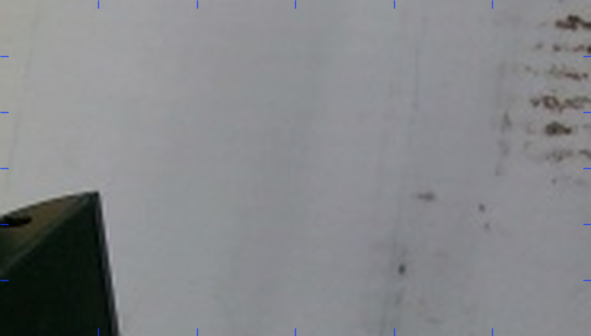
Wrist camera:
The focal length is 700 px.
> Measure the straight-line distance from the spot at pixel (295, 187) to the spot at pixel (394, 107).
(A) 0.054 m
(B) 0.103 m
A
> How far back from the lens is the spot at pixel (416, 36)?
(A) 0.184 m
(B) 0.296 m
B
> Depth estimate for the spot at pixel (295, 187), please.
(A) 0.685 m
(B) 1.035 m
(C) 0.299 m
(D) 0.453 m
C
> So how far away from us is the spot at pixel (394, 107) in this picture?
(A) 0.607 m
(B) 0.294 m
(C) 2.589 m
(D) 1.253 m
B
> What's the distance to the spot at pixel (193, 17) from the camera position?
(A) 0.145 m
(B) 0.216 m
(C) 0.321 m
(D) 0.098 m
C
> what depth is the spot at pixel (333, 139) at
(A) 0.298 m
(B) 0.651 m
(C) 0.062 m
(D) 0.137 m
A
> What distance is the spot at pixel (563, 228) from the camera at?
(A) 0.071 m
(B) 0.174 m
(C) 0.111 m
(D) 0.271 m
D
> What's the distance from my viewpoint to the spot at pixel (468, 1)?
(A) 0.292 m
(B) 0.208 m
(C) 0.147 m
A
